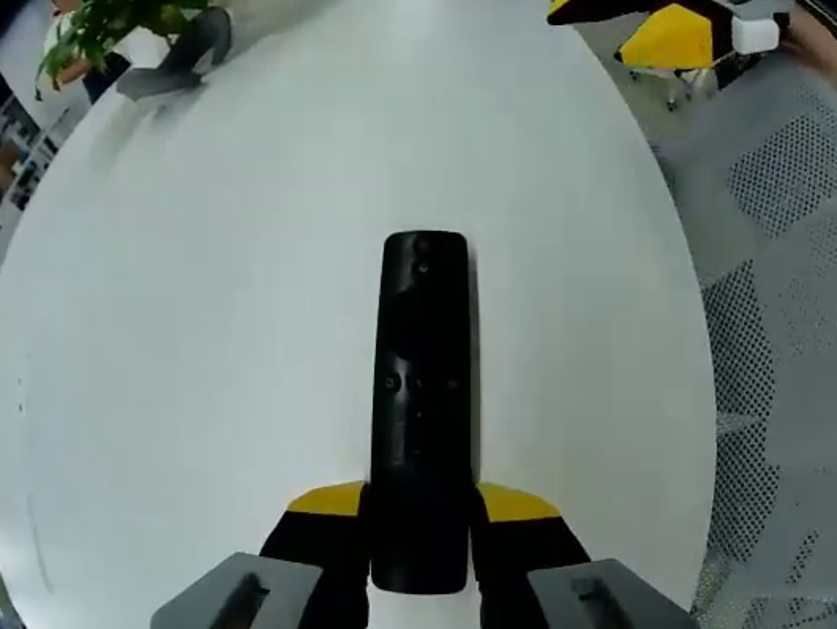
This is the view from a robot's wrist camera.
**Ignore everything else; how wide is the black remote control at x=422, y=481?**
3.6 cm

